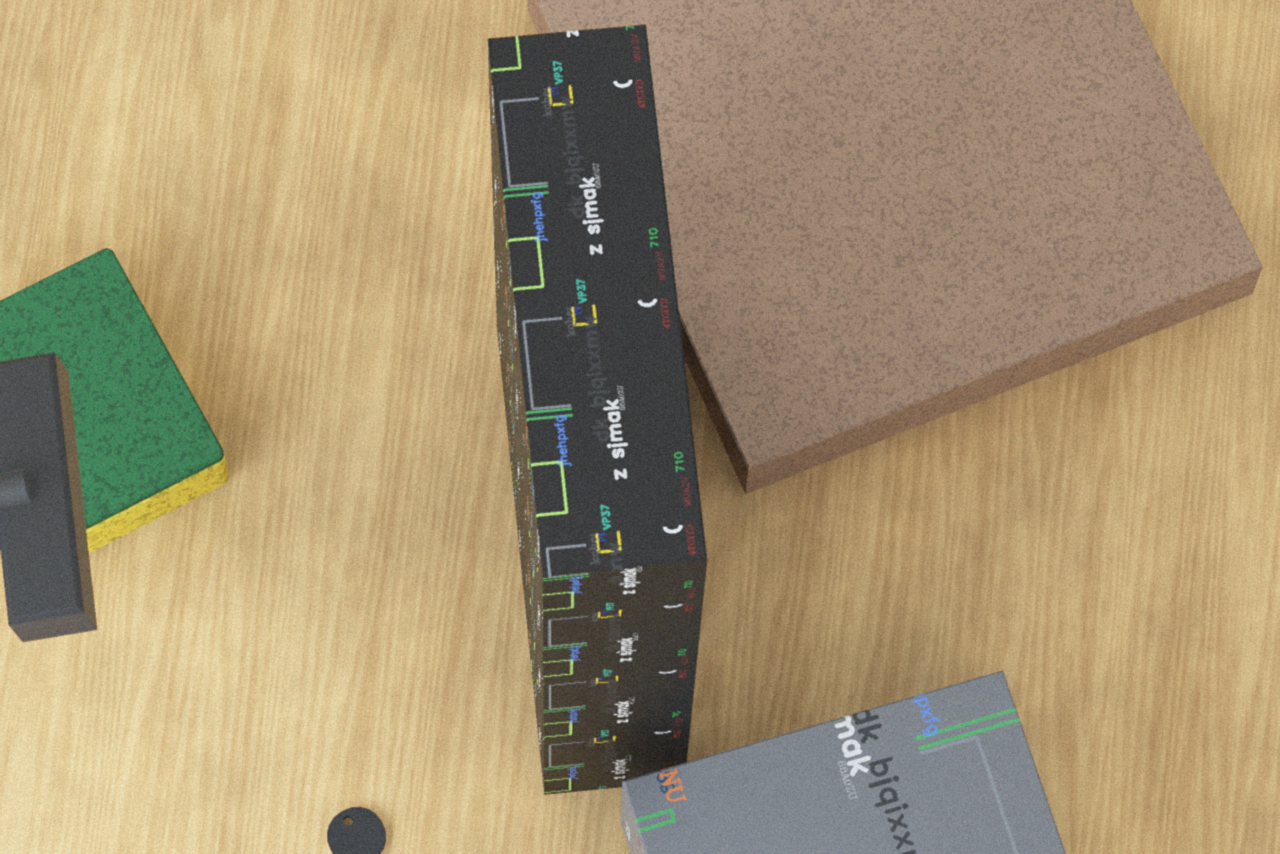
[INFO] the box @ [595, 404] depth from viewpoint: 1.6 m.
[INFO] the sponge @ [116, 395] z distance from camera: 1.9 m.
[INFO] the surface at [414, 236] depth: 2.0 m.
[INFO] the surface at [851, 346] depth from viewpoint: 1.9 m.
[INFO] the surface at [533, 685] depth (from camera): 1.9 m.
